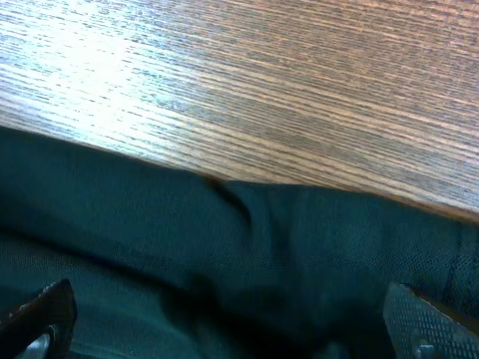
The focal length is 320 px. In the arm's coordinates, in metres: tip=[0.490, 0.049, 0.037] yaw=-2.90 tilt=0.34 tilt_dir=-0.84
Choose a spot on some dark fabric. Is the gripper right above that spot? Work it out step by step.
Dark fabric: at (222, 269)
Going straight down, the gripper lands at: (254, 247)
Gap right in the image ≈ -0.014 m
Gap up in the image ≈ -0.011 m
Image right, in the arm's axes = (cos(yaw), sin(yaw)) = (cos(-2.90), sin(-2.90)) = (-0.971, -0.239)
Image up, in the arm's axes = (-sin(yaw), cos(yaw)) = (0.239, -0.971)
Move = gap right · image right + gap up · image up = -0.014 · (-0.971, -0.239) + (-0.011) · (0.239, -0.971) = (0.011, 0.014) m
Target = tip + move = (0.490, 0.049) + (0.011, 0.014) = (0.501, 0.063) m
Length of the move = √(0.011² + 0.014²) = 0.018 m
Lined up (within 0.02 m)? 0.018 < 0.02, so yes
